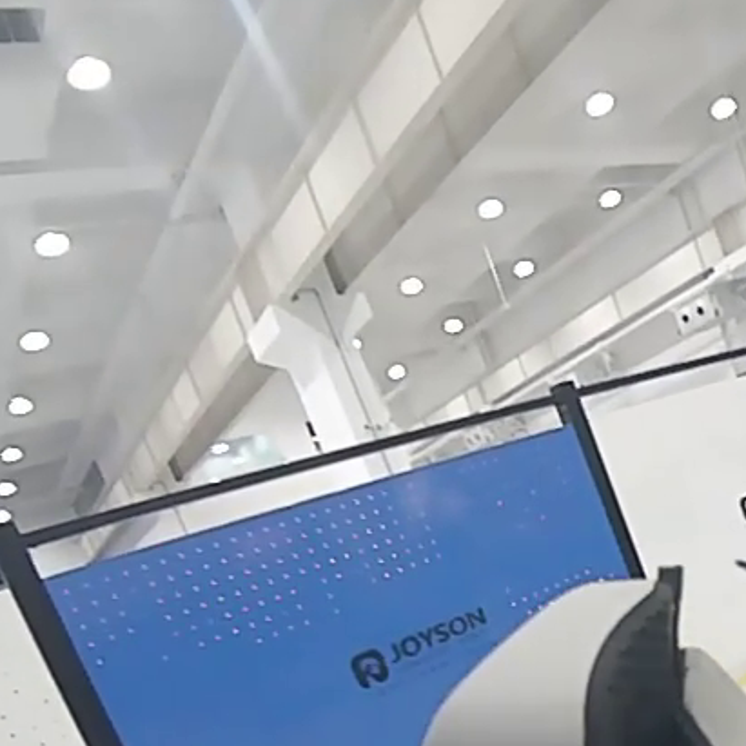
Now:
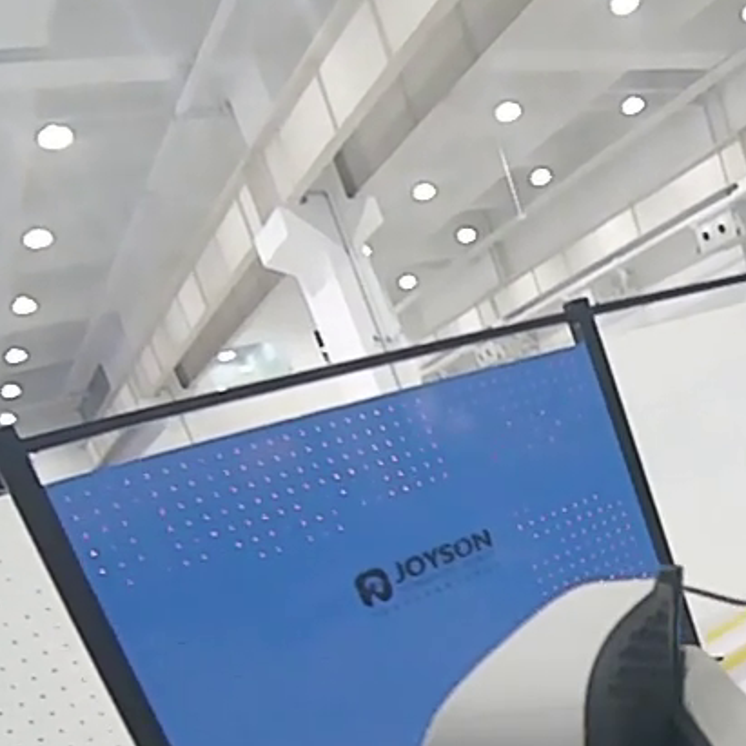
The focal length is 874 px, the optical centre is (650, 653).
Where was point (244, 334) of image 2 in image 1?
[236, 427]
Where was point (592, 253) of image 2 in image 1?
[576, 338]
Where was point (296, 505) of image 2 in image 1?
[291, 589]
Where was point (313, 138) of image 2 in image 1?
[303, 239]
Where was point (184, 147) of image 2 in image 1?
[177, 251]
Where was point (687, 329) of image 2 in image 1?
[670, 406]
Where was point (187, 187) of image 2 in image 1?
[181, 289]
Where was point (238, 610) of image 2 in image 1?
[235, 695]
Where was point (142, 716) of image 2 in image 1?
out of view
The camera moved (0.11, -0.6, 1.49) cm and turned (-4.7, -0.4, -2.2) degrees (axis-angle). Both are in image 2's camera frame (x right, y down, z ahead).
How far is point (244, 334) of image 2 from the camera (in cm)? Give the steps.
Same point in image 1: (236, 427)
Lens distortion: too large to triangulate
Depth by eye ≈ 592.5 cm
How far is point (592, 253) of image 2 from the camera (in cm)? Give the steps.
Same point in image 1: (576, 338)
Lens distortion: small
With the camera's turn undone = (576, 338) rotated by (4.7, 0.4, 2.2) degrees = (594, 252)
Shift in x = 594 − 592 = 2 px, too small to triangulate
Depth by eye ≈ 586.9 cm
